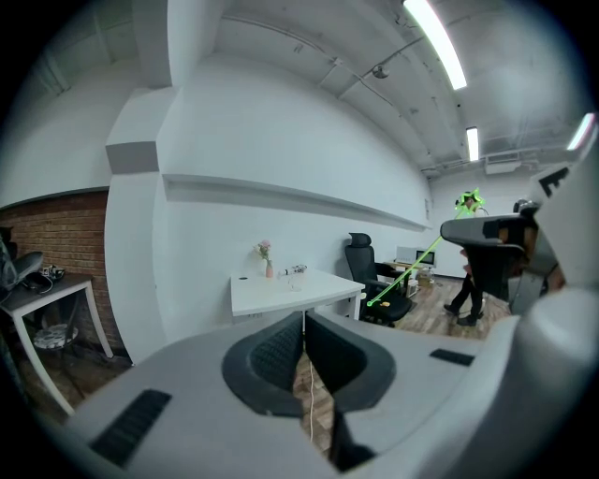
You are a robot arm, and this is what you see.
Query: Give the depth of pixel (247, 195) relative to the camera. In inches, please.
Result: approx. 44.6 in
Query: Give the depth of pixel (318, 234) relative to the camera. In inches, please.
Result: approx. 58.0 in
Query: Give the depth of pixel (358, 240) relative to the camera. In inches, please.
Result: approx. 60.6 in
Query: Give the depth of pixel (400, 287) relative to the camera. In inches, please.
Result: approx. 61.0 in
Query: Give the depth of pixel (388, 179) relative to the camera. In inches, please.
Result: approx. 78.1 in
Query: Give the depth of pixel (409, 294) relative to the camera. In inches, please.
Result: approx. 81.4 in
